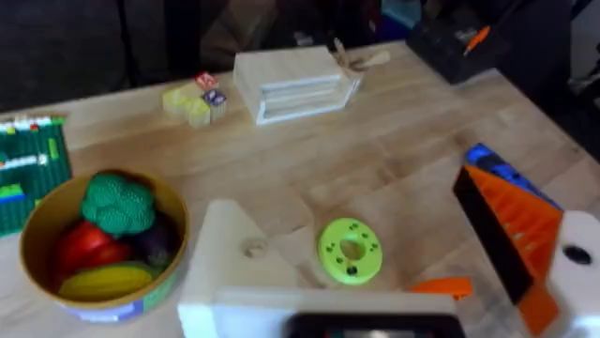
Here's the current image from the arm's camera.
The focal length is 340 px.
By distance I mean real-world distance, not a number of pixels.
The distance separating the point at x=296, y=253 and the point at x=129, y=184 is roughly 23.1 centimeters.
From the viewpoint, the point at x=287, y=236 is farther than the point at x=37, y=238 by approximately 16.4 centimeters.
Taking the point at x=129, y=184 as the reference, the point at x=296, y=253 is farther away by 11.9 centimeters.
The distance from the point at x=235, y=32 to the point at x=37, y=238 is 156.7 centimeters.
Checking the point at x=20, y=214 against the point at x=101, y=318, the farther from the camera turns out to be the point at x=20, y=214.
